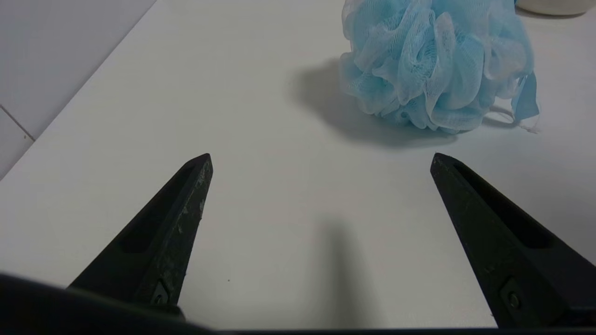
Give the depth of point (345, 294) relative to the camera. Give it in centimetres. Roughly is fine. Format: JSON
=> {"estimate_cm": 17}
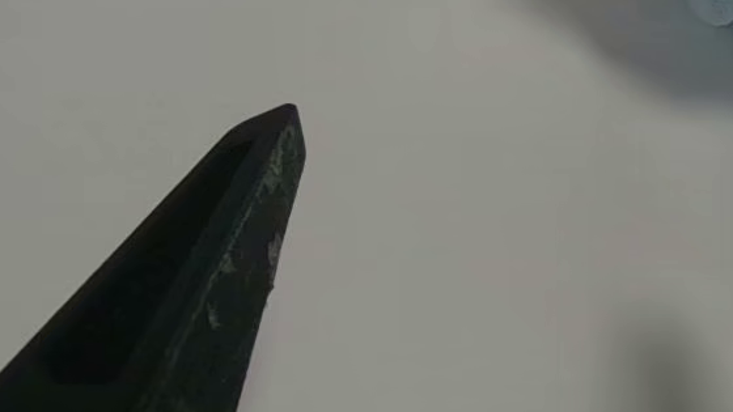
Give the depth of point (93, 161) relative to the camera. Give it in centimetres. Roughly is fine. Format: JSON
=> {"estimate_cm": 28}
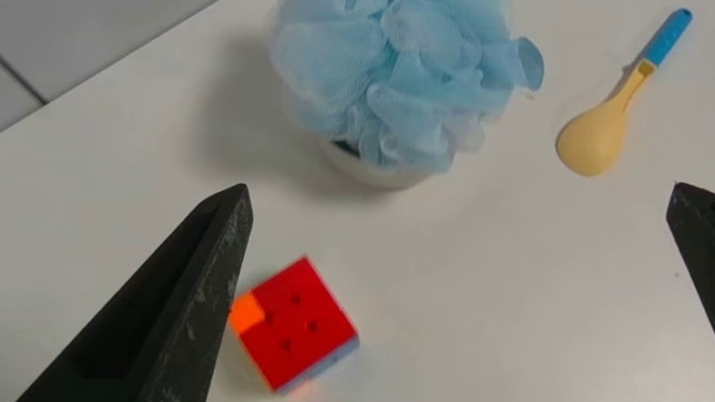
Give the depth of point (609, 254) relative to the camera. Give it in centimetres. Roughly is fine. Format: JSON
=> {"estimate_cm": 39}
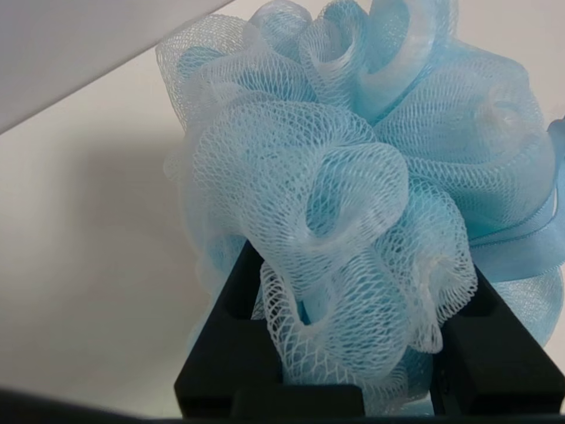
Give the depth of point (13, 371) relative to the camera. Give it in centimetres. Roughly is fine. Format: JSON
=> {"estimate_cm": 23}
